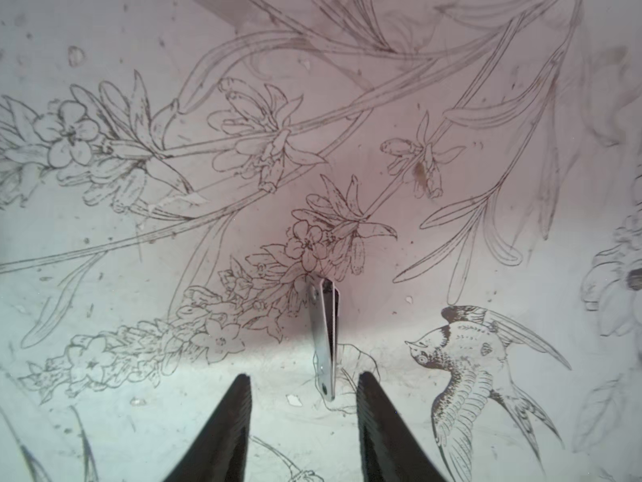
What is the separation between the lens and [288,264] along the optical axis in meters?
0.126

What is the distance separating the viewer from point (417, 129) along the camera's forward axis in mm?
136

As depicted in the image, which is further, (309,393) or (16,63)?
(309,393)

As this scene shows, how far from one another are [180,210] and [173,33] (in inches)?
2.53

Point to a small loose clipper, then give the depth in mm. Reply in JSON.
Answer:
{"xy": [324, 339], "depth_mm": 131}

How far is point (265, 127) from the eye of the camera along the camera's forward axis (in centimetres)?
11.5

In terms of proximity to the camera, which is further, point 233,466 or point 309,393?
point 309,393

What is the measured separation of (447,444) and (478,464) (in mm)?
31

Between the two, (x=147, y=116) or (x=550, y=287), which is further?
(x=550, y=287)

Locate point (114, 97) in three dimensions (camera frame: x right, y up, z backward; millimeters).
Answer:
(-79, 52, -98)

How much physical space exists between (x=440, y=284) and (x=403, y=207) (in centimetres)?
4.6

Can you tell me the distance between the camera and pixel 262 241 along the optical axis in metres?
0.121

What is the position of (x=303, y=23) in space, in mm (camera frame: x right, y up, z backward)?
(-8, 87, -114)

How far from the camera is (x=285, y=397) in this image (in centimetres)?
13.5

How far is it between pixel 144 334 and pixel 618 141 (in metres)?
0.280

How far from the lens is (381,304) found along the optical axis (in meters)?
0.143

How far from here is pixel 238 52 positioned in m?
0.109

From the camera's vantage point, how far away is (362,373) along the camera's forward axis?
14.4 centimetres
